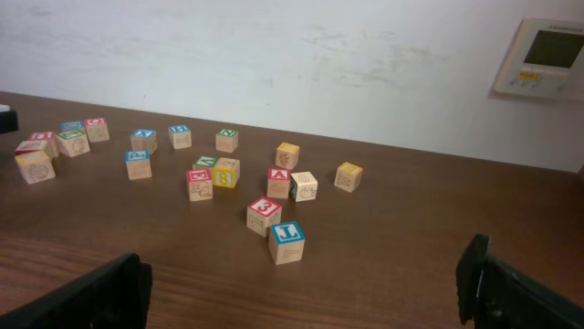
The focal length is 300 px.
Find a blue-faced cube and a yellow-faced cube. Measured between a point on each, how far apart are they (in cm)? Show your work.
Blue-faced cube: pixel (286, 237), depth ~ 31.1 cm
Yellow-faced cube: pixel (349, 173), depth ~ 44.4 cm
Difference across the image ~ 11.2 cm
Depth difference = 44.4 - 31.1 = 13.3 cm
Straight-line distance = sqrt(difference across the image**2 + depth difference**2) = sqrt(11.2**2 + 13.3**2) = 17.4 cm
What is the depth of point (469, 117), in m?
0.58
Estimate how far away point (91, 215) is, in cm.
35.0
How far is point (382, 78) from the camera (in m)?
0.56
